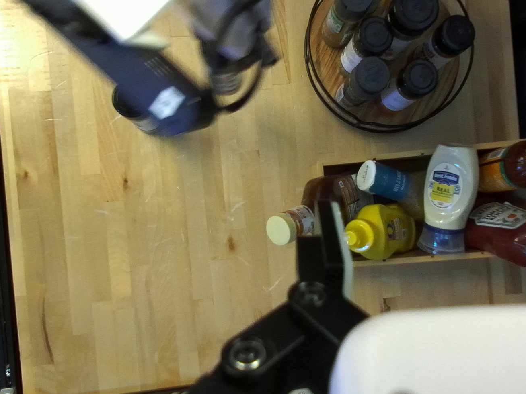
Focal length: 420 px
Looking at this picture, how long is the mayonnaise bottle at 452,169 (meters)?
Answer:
Approx. 0.138 m.
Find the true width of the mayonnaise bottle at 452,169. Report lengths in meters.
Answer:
Approx. 0.058 m.
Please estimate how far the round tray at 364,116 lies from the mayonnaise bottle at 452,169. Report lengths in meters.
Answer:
Approx. 0.162 m.
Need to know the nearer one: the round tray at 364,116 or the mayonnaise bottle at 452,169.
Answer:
The mayonnaise bottle.
